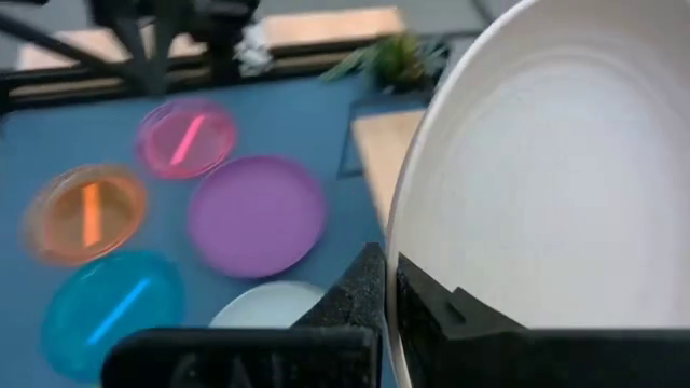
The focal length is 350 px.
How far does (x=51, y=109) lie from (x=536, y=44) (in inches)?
28.99

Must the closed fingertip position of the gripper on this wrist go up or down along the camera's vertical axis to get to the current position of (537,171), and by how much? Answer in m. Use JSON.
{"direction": "up", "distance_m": 0.028}

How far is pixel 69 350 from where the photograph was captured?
423 millimetres

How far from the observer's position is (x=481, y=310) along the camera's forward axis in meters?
0.06

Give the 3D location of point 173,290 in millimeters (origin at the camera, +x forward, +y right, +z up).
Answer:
(469, -235, -127)

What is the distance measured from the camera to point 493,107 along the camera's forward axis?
0.408ft

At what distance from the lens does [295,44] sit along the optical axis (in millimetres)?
697

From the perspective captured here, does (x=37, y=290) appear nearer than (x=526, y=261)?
No

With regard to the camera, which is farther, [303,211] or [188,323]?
[303,211]

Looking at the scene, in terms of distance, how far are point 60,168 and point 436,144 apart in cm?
63.2

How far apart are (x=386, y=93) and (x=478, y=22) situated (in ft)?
1.14

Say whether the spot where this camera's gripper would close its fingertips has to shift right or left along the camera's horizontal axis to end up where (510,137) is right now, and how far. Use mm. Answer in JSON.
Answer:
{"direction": "right", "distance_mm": 51}

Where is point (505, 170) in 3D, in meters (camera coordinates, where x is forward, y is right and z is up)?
(0.132, 0.060, 0.010)

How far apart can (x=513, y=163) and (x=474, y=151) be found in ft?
0.06

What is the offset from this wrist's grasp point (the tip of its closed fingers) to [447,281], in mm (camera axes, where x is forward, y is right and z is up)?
(17, 26, -12)

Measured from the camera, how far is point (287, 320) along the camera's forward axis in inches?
18.31

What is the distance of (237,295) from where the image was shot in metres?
0.48

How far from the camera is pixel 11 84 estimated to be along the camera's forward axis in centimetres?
57.7

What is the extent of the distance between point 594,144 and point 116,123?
2.190ft

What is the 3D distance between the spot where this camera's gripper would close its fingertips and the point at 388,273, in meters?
0.02

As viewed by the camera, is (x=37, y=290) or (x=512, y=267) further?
(x=37, y=290)

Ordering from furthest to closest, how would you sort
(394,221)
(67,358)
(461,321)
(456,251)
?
(67,358), (456,251), (394,221), (461,321)

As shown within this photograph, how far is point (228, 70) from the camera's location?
2.048 ft

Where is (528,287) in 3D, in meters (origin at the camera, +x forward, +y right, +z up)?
(0.140, 0.074, -0.037)

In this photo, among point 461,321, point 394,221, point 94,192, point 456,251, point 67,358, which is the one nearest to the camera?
point 461,321

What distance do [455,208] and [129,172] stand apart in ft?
1.85

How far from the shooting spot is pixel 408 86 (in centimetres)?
66.1
